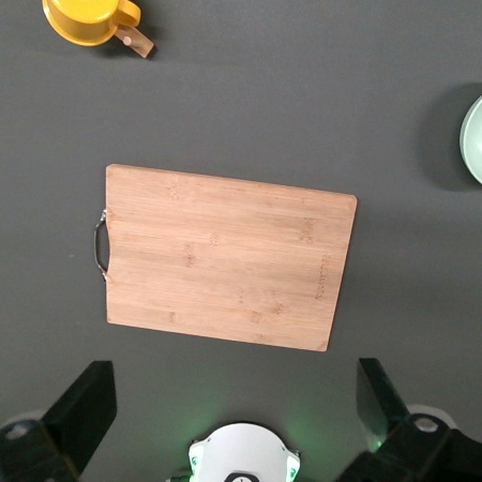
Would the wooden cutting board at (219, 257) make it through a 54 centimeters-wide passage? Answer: Yes.
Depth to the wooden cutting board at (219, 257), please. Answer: 574 millimeters from the camera.
